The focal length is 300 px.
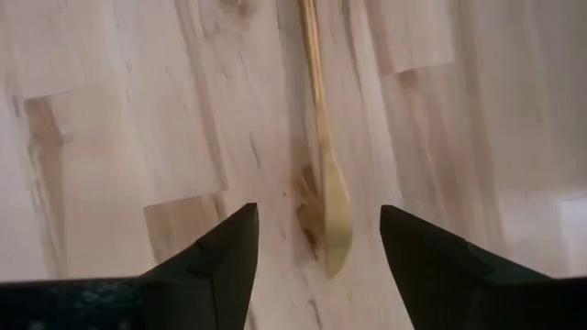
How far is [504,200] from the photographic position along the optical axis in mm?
163

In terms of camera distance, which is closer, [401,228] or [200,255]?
[200,255]

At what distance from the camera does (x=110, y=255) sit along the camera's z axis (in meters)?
0.15

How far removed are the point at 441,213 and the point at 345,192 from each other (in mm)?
54

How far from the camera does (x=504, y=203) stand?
163 millimetres

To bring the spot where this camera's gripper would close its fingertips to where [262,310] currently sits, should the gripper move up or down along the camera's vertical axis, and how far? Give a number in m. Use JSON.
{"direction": "down", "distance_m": 0.058}

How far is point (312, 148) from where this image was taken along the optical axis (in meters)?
0.15

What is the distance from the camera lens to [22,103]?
0.471 feet

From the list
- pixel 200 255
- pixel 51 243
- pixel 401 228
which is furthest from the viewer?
pixel 51 243

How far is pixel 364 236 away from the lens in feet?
0.52

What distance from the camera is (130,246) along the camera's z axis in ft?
0.49

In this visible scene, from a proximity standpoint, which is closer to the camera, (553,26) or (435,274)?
(435,274)

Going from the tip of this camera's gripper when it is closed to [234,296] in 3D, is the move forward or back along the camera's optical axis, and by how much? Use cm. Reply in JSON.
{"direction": "back", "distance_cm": 3.4}

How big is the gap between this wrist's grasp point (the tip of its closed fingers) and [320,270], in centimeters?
6.0

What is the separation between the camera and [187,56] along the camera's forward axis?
5.86 inches

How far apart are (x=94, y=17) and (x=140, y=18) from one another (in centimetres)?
2.2

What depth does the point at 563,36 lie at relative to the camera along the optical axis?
0.537 feet

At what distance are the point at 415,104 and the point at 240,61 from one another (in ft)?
0.31

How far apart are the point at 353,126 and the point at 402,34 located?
0.06 meters

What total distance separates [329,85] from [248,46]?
0.05 m

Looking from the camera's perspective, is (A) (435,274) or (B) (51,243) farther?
(B) (51,243)

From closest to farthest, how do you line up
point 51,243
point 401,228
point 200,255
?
point 200,255 → point 401,228 → point 51,243

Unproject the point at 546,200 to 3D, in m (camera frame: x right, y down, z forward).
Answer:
(0.138, 0.020, 0.164)

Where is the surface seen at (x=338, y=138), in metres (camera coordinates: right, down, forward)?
(0.020, -0.013, 0.156)

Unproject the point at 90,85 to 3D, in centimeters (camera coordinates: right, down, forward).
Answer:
(-10.4, -3.9, 14.6)

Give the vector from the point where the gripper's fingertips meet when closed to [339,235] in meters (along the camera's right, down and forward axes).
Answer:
(0.010, 0.019, 0.047)

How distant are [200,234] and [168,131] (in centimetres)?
5.4
